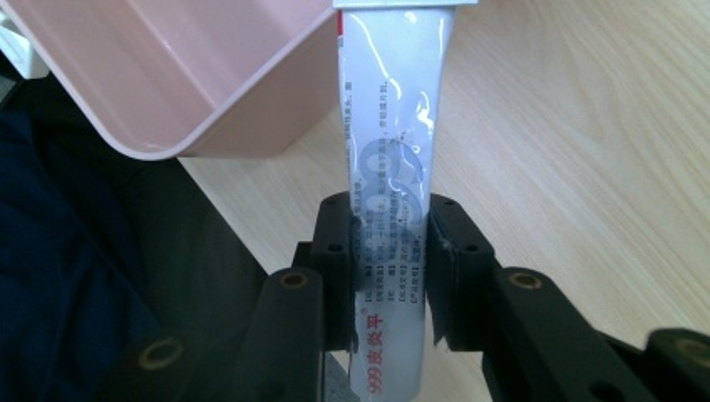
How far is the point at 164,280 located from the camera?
33.2 centimetres

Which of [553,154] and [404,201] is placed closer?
[404,201]

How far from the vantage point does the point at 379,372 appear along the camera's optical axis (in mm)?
101

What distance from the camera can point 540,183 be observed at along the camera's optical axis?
0.810 feet

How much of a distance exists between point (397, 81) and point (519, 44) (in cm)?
20.4

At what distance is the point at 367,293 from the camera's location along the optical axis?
0.094m

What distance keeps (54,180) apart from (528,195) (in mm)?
395

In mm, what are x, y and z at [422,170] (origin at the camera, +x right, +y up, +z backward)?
(16, 7, -87)

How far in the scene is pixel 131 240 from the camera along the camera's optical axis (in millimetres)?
337

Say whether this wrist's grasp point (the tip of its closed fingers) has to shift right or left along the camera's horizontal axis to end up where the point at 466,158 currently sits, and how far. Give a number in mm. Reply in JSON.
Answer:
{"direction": "right", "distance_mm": 68}

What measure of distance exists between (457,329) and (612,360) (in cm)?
3.1

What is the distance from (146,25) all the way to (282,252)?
19.5 cm

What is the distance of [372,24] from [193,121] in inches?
7.46

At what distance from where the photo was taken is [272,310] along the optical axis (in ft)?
0.206

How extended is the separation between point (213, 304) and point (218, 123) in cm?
24.0

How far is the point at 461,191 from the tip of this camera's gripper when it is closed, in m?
0.156

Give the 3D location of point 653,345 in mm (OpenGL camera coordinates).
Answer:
(47, -23, -57)

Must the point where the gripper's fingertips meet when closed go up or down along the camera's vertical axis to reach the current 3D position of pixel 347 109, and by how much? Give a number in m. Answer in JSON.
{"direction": "up", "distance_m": 0.027}

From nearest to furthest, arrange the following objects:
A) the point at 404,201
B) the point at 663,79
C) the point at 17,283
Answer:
the point at 404,201, the point at 663,79, the point at 17,283

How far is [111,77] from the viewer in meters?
0.172

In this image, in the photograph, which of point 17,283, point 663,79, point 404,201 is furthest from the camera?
point 17,283

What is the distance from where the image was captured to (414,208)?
0.293 ft

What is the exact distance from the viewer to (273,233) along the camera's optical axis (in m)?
0.270

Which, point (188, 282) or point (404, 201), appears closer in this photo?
point (404, 201)

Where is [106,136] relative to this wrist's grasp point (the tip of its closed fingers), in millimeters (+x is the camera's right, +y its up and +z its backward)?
(-104, 31, -26)

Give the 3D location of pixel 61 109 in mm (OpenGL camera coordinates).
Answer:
(-290, 90, -357)

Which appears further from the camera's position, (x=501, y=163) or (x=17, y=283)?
(x=17, y=283)
